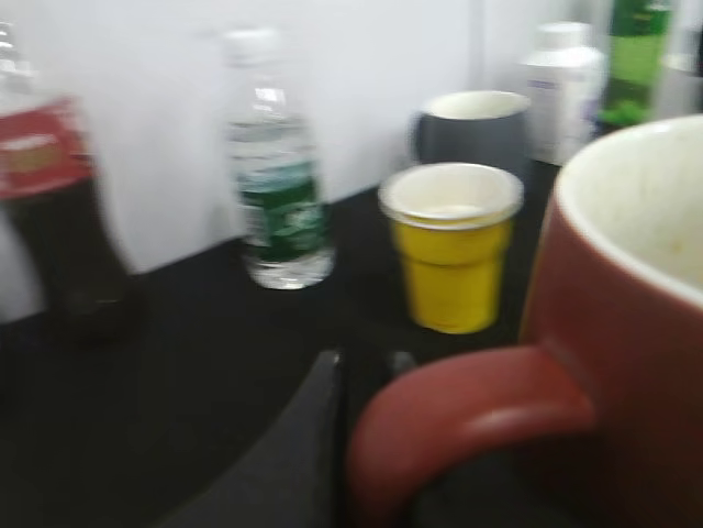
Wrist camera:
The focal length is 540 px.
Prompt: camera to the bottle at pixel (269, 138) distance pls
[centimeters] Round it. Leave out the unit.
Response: 34

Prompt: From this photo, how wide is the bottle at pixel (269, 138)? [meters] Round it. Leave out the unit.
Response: 0.06

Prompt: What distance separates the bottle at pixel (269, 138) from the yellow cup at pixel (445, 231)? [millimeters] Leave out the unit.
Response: 132

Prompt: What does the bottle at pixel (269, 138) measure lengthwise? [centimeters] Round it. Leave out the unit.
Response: 17

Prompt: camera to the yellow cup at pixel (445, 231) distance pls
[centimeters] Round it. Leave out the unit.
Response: 28

